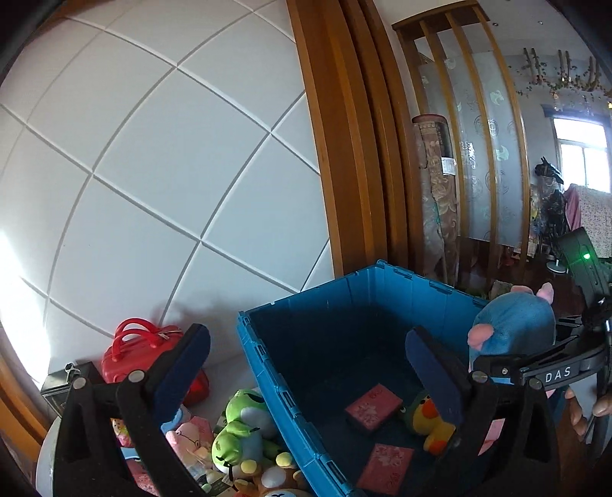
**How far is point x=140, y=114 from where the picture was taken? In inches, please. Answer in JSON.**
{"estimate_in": 18.4}

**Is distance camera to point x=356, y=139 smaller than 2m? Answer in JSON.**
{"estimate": true}

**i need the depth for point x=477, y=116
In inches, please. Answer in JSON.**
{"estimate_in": 34.6}

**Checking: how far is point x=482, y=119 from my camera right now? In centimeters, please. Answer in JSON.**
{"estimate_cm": 85.0}

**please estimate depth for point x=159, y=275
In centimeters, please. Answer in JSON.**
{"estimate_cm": 60.9}

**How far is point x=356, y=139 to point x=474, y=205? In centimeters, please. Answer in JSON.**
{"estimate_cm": 95.2}

